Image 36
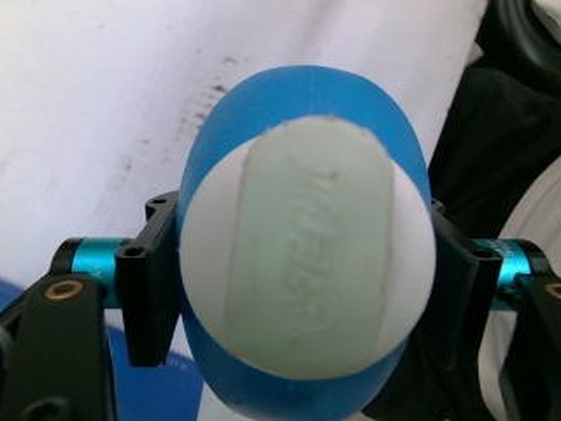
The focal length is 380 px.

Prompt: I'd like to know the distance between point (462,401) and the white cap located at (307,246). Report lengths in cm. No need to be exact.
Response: 44 cm.

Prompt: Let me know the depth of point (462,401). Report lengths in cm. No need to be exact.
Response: 41 cm.

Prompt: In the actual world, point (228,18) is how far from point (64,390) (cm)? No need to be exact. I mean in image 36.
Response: 42 cm.

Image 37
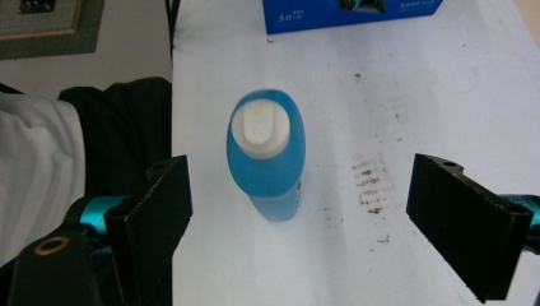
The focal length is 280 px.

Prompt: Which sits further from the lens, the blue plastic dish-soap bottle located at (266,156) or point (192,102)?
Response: Point (192,102).

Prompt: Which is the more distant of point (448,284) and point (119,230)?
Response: Point (448,284).

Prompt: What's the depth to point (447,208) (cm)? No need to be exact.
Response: 8 cm.

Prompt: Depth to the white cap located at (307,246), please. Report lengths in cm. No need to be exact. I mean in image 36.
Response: 6 cm.

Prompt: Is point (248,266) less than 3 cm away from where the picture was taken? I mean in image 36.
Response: No.

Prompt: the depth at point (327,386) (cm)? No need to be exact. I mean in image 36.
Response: 8 cm.

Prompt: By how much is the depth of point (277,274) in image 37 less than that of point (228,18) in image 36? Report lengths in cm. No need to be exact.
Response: 10 cm.

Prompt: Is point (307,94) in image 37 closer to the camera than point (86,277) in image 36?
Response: No.

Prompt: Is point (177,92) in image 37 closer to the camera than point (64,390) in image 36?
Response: No.

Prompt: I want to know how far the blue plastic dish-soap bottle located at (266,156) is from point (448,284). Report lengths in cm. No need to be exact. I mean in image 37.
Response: 27 cm.

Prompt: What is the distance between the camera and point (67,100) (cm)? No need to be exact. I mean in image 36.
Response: 38 cm.

